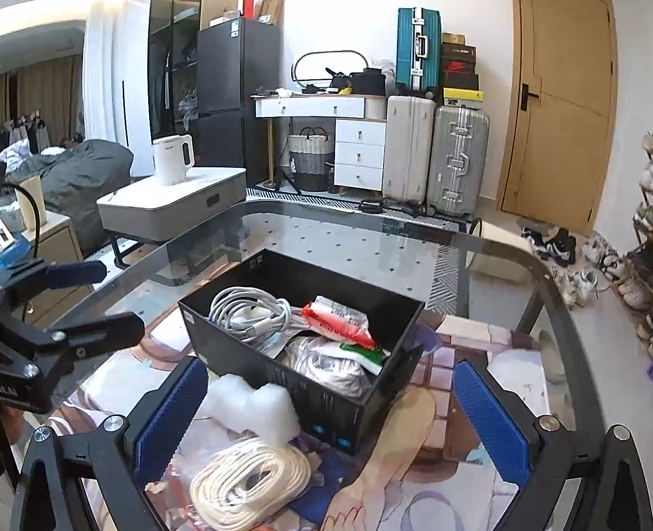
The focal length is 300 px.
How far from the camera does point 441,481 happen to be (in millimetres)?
169

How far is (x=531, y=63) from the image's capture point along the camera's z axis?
142.7cm

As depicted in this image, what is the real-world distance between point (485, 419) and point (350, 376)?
0.129 m

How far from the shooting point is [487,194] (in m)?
2.087

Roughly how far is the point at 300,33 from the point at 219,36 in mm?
668

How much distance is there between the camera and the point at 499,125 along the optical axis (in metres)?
1.789

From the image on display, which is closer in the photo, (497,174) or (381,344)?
(381,344)

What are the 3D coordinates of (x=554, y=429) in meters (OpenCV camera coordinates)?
(0.061, 0.043, 0.053)

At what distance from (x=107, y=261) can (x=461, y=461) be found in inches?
67.89

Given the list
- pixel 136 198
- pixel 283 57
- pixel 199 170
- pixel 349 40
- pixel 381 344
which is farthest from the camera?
pixel 283 57

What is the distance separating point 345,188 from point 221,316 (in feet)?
6.630

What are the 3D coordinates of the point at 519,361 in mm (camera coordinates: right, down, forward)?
(212, 104, 269)

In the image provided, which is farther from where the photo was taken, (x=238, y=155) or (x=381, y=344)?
(x=238, y=155)

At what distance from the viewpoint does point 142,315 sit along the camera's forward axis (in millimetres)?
329

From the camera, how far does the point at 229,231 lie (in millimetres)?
562

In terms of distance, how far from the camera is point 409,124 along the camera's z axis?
1659mm

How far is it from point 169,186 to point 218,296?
1226 mm

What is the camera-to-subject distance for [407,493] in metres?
0.163

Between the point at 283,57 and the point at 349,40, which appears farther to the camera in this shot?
the point at 283,57

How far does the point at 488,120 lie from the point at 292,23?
179.2 cm

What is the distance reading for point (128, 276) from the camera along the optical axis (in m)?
0.408

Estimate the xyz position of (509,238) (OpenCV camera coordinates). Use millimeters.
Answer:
(773, -122, 1101)

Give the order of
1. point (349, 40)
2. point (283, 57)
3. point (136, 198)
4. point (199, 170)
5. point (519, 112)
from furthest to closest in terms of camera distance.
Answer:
point (283, 57) → point (349, 40) → point (519, 112) → point (199, 170) → point (136, 198)
